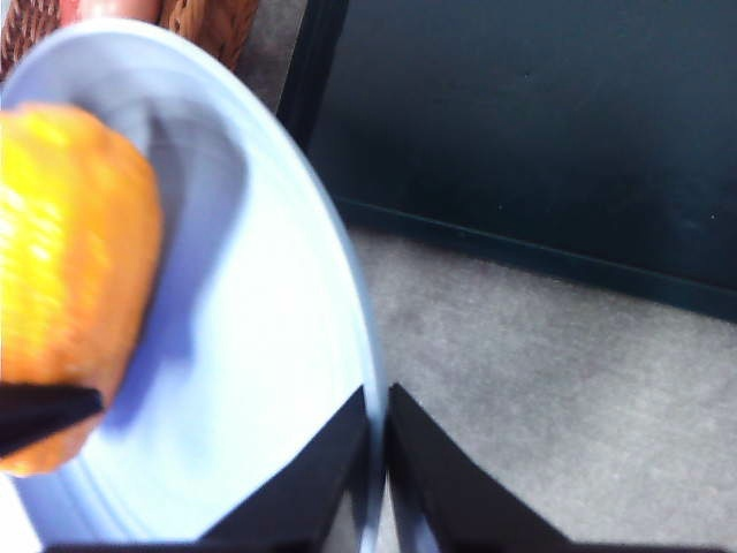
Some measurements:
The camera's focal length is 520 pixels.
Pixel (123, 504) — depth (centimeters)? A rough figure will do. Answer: 17
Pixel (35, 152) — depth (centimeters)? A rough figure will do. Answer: 13
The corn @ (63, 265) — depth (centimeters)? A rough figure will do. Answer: 13
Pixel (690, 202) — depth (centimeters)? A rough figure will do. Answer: 19
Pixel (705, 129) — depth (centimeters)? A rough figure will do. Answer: 19
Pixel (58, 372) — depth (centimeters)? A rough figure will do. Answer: 14
